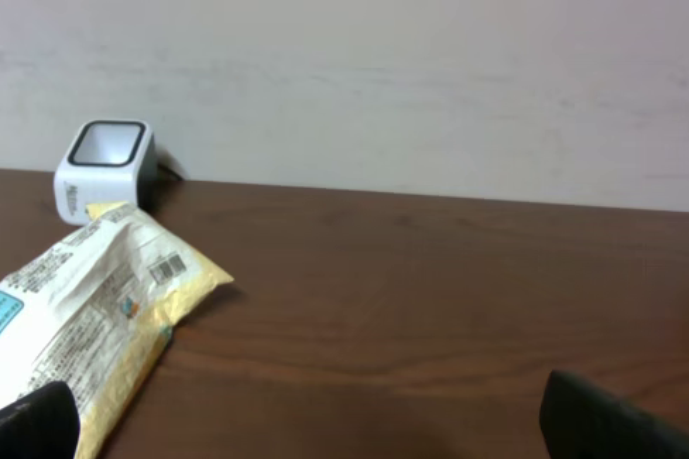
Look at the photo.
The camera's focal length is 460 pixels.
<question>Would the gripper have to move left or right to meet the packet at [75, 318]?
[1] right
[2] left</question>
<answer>2</answer>
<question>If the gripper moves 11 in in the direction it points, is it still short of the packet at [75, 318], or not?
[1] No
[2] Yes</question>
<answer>1</answer>
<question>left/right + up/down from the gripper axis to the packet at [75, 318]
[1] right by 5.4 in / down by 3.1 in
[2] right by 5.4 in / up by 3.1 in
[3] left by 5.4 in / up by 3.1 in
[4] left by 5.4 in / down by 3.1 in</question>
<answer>4</answer>
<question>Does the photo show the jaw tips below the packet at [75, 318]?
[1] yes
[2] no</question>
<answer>1</answer>
